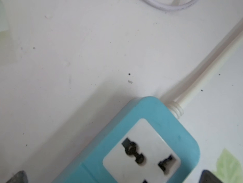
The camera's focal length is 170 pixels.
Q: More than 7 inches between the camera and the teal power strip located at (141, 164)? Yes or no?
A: no
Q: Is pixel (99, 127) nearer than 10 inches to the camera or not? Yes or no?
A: yes
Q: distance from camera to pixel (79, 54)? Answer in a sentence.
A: Relative to the camera, pixel (79, 54) sits at a depth of 5.3 inches.
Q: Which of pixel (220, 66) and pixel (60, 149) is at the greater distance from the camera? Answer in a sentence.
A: Of the pair pixel (220, 66) and pixel (60, 149), the one farther out is pixel (220, 66).
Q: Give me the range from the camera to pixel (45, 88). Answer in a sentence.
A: The distance from the camera to pixel (45, 88) is 5.0 inches.
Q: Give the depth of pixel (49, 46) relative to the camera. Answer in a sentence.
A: From the lens, pixel (49, 46) is about 5.2 inches away.
